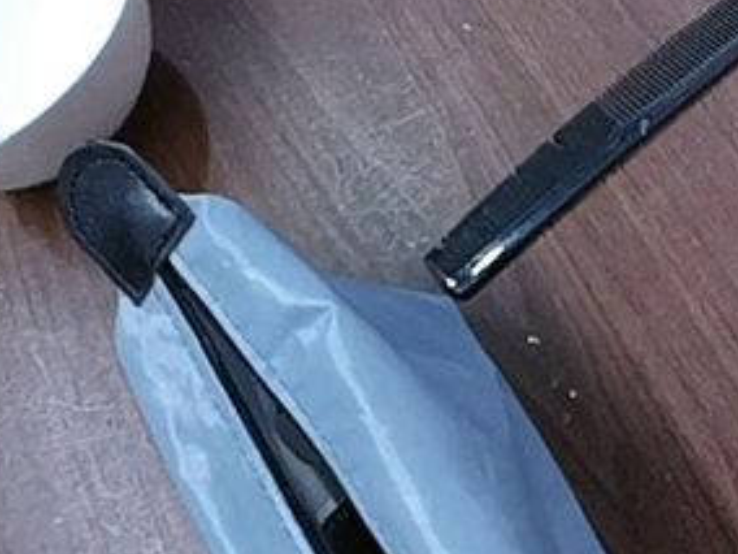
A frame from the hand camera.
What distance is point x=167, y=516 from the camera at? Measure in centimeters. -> Roughly 28.2 centimeters.
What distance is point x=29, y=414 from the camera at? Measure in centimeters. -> Roughly 30.8 centimeters.
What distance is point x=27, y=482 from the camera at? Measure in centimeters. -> Roughly 29.8 centimeters.
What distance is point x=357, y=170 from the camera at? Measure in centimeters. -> Roughly 31.7 centimeters.
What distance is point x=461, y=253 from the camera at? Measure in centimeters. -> Roughly 29.4 centimeters.
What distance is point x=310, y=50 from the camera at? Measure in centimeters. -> Roughly 34.4 centimeters.
